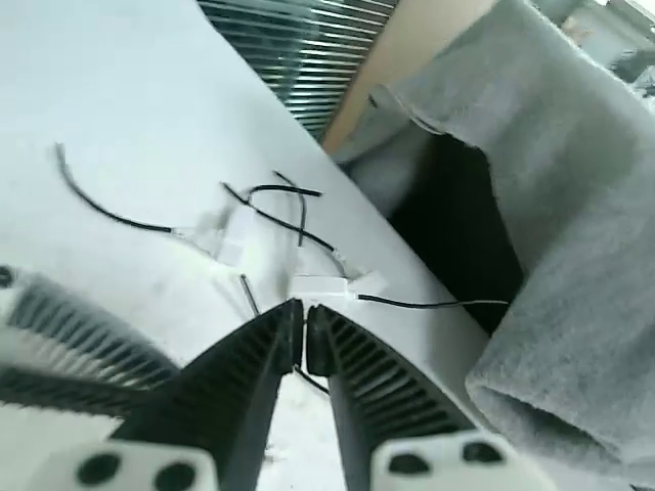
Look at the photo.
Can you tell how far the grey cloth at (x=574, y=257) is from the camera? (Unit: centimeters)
Approx. 32.1 cm

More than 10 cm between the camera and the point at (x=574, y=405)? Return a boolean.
True

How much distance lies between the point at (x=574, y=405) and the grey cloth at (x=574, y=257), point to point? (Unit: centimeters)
Approx. 10.0 cm

